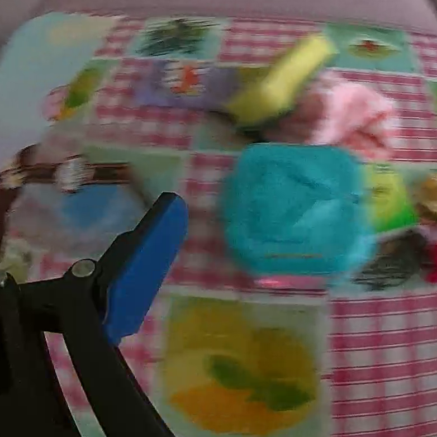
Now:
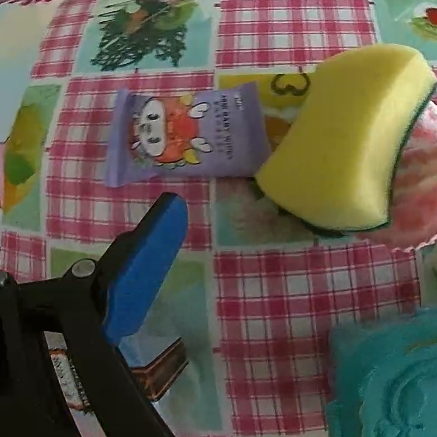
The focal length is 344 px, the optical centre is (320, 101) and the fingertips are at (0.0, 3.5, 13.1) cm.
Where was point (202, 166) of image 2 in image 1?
[196, 101]
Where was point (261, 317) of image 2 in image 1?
[211, 193]
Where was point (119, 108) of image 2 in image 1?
[152, 74]
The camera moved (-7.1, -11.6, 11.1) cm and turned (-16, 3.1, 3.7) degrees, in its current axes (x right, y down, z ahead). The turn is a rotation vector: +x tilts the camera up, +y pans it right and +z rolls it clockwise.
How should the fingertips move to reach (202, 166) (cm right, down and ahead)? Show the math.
Match in image 1: (196, 101)
Lens distortion: small
With the camera's turn undone = (196, 101) rotated by (16, -3.1, -3.7) degrees = (166, 11)
Disparity in y = 11 - 166 = -155 px
Pixels from centre = 11 - 101 = -90 px
Depth = (focal length * move down - pixels from centre * move ahead) / disparity = (344 * (-11.6) - (-90) * 11.1) / (-155) = (-3990.4 - (-999)) / (-155) = -2991.4 / (-155) = 19.3 cm
Right of the camera ~ -7.1 cm
Down from the camera ~ 3.9 cm
Offset = (right, down, depth) - fingertips = (-7.1, 3.9, 19.3) - (0.0, 3.5, 13.1) = (-7.1, 0.4, 6.2) cm
Would the fingertips close on that exact spot? no
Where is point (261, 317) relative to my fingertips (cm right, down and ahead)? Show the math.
Match in image 1: (211, 193)
Lens distortion: too large to triangulate
Depth by eye ~ 16.7 cm
Right of the camera ~ -3.4 cm
Down from the camera ~ 12.4 cm
Offset = (right, down, depth) - fingertips = (-3.4, 12.4, 16.7) - (0.0, 3.5, 13.1) = (-3.4, 8.9, 3.6) cm
Would the fingertips close on that exact spot? no
